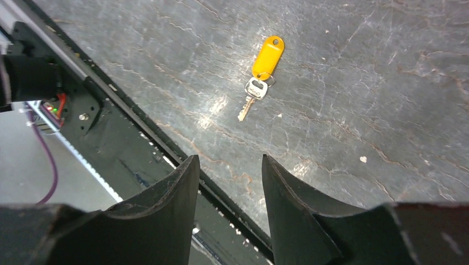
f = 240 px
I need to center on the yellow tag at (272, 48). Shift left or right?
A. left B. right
B.
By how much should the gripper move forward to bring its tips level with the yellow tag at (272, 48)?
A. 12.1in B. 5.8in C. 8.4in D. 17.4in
B.
